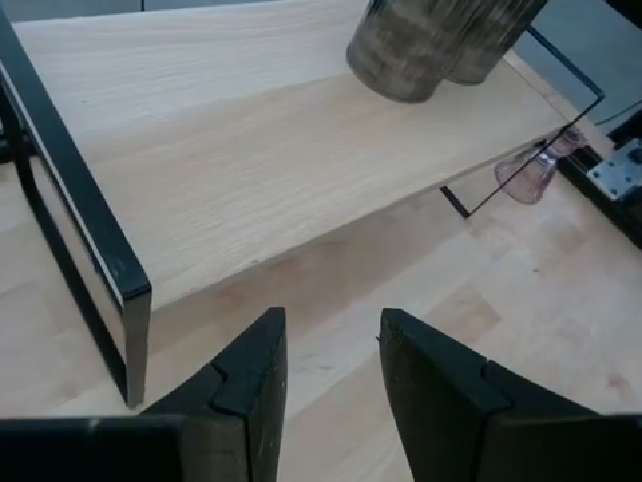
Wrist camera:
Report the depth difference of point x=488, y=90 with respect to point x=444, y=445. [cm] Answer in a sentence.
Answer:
From the viewpoint, point x=488, y=90 is farther than point x=444, y=445 by approximately 31.0 cm.
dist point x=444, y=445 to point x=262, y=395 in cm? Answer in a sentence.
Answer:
A string stretched from point x=444, y=445 to point x=262, y=395 would measure 3.1 cm.
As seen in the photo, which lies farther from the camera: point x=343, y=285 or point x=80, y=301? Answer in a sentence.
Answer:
Comparing how far point x=343, y=285 and point x=80, y=301 are from the camera, the farther is point x=343, y=285.
